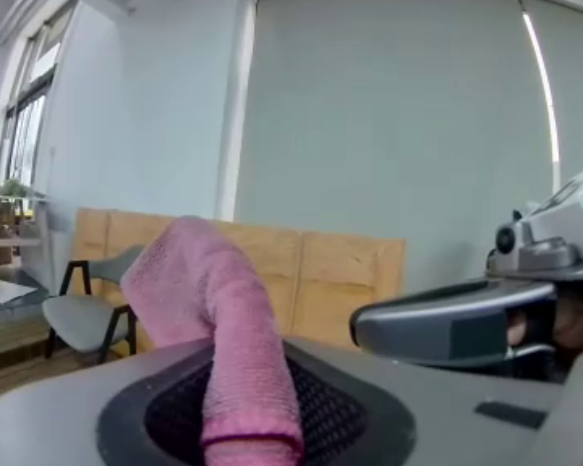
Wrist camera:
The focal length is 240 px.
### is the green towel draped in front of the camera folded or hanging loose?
The towel is actually pink, not green, and it's bunched up and draped loosely.

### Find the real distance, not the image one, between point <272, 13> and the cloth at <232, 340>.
Straight line: 1.90 m.

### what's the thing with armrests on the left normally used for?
sitting on

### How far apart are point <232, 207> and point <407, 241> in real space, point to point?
That's roughly 0.93 m.

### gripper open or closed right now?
I can't tell for sure, since the gripper's jaws aren't clearly visible in this view.

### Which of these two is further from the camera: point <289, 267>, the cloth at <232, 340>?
It would be point <289, 267>.

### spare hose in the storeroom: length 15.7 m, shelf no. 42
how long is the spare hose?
The spare hose is 15.7 m long.

